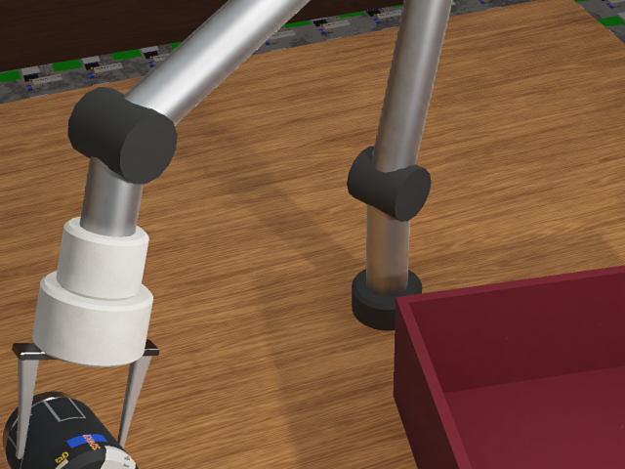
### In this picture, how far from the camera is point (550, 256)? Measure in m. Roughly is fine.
~1.3 metres.

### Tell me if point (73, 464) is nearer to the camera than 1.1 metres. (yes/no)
Yes.

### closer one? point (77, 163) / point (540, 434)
Point (540, 434).

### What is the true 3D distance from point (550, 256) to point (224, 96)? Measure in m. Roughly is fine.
~0.5 metres.

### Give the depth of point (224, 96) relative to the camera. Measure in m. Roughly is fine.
~1.5 metres.

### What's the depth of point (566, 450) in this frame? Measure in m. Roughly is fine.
~1.0 metres.

